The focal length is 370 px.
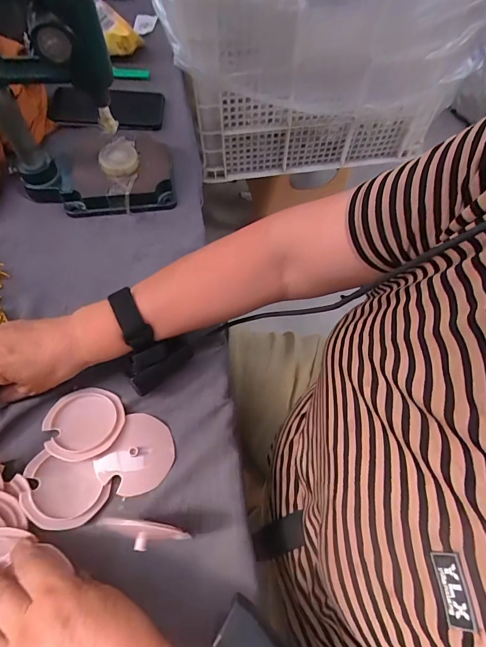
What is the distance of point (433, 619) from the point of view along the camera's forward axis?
0.201m

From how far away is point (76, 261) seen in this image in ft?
1.492

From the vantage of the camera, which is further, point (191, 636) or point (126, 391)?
point (126, 391)

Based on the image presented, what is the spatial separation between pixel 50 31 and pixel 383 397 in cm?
42.8

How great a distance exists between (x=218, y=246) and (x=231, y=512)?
255 millimetres

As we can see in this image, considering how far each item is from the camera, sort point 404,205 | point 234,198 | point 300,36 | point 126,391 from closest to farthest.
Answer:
point 404,205, point 126,391, point 300,36, point 234,198

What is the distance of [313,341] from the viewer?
53.1cm

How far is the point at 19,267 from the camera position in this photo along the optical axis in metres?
0.449

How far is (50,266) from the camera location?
45.0 cm

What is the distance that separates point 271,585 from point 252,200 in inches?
41.02

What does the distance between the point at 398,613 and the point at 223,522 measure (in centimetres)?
17.1

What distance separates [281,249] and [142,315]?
14.4 centimetres

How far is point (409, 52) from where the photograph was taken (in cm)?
64.8

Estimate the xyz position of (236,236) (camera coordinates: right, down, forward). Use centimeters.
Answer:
(-0.6, -8.4, 35.6)

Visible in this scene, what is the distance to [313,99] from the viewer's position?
2.225ft

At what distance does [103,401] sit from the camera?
0.378m

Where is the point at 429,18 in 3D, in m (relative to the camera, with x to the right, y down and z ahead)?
(0.307, -0.502, 0.608)

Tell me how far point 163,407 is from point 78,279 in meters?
0.196

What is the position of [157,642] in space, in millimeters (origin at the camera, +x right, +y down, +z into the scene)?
(-56, 210, 243)

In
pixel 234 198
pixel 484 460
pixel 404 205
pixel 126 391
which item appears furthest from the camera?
pixel 234 198

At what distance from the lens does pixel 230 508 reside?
354 mm

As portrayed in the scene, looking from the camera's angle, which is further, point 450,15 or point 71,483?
point 450,15

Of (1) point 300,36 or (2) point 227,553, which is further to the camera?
(1) point 300,36
